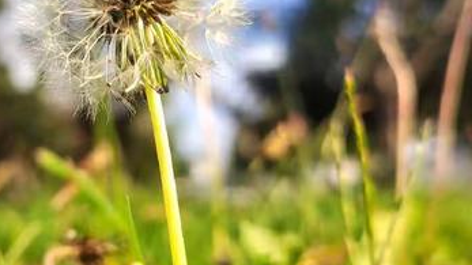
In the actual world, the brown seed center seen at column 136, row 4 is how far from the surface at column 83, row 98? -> 23mm
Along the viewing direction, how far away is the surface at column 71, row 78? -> 282mm
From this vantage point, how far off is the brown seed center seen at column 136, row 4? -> 264mm
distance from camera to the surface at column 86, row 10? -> 277mm
